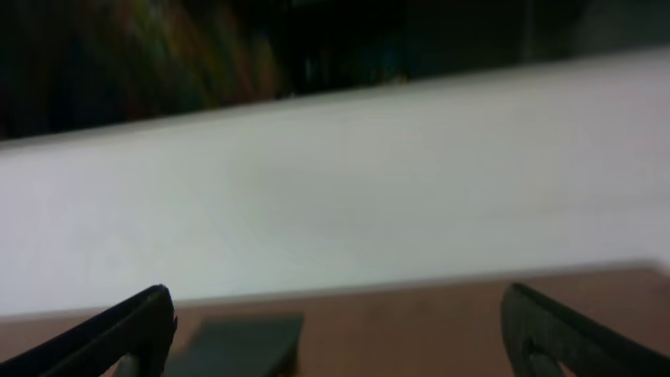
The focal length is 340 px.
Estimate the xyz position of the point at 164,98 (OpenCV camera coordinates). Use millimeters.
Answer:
(-334, -176, 676)

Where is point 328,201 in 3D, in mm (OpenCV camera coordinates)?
(-7, 28, 653)

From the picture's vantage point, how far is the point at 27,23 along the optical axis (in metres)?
0.670

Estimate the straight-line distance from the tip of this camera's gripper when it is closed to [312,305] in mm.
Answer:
584

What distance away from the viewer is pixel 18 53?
68.6 cm

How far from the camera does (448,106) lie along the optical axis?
23.02 inches

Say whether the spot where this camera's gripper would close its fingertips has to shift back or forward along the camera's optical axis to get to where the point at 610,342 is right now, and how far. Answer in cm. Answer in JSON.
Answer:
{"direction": "back", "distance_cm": 3.3}

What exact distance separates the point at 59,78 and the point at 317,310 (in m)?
0.701

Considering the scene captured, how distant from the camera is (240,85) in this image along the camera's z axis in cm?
65.5

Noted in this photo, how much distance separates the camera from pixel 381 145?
2.020 ft

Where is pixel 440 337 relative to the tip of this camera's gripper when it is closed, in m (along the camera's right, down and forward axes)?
(0.167, 0.198, 0.427)

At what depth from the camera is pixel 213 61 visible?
0.651 m

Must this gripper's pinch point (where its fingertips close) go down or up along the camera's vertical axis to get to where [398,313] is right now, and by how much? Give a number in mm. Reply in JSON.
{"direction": "down", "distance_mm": 185}

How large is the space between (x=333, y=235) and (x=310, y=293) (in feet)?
0.429

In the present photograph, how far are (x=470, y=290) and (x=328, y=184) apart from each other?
0.328 meters

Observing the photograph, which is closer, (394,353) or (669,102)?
(394,353)

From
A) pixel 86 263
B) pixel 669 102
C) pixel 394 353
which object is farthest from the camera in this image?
pixel 86 263

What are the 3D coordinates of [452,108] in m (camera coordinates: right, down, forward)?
(0.209, -0.136, 0.585)

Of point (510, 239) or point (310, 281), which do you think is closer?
point (510, 239)

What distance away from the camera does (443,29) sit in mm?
601

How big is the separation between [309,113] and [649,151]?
0.584m

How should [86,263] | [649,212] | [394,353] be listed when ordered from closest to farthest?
[394,353] < [649,212] < [86,263]

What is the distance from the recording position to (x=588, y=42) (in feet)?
1.889

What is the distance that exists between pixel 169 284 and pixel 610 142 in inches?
35.32

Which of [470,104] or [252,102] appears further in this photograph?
[252,102]

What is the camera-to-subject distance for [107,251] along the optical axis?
74.0 cm

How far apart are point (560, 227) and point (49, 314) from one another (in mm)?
1064
